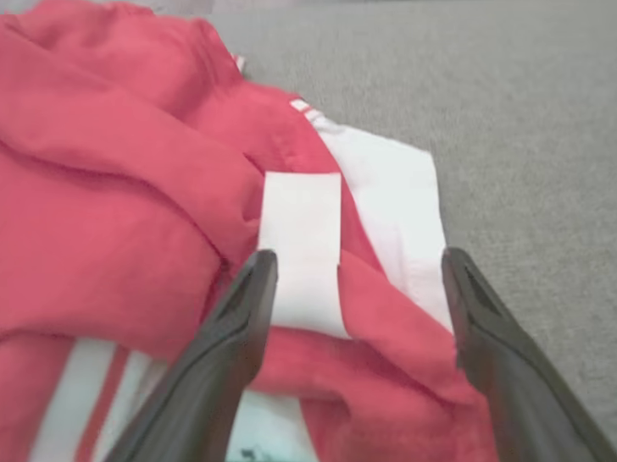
Any garment in view?
Yes
distance camera point x=78, y=219
[m] Answer in a sentence.
The distance from the camera to point x=78, y=219 is 0.116 meters.
